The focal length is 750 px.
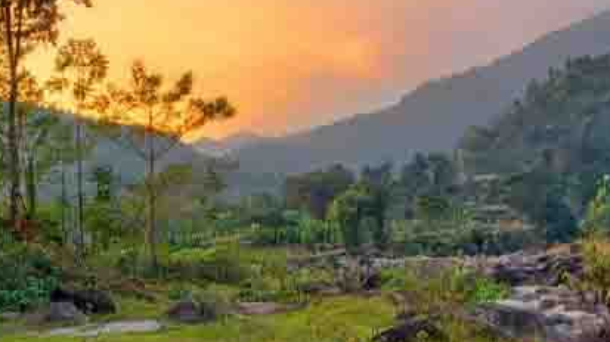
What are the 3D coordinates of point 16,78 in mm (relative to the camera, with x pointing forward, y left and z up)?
(29164, 11451, 3666)

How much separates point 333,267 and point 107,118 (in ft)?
77.7

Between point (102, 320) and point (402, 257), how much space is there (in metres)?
55.9

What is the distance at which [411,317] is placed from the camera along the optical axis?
16.8 m

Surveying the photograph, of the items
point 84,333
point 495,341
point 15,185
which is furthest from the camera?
point 15,185

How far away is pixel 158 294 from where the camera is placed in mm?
29287

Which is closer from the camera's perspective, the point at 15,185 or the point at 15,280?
the point at 15,280

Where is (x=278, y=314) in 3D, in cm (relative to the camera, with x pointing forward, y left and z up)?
(2291, 83, -440)

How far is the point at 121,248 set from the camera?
35.2 meters

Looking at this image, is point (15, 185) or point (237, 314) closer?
point (237, 314)

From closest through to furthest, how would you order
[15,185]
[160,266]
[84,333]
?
[84,333] → [15,185] → [160,266]

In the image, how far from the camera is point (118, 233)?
118 ft

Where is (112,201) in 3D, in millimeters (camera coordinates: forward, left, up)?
(38669, 10054, -1586)

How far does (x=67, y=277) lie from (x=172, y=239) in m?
38.6

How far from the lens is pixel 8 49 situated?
29.1 m

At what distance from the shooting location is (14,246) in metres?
25.8

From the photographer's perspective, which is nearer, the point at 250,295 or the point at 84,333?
the point at 84,333

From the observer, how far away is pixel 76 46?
109ft

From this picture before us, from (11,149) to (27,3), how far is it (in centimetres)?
625

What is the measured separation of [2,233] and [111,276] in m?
4.51

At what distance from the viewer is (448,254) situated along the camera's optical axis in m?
78.7

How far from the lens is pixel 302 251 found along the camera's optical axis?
79.9m

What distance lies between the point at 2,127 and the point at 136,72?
789 centimetres
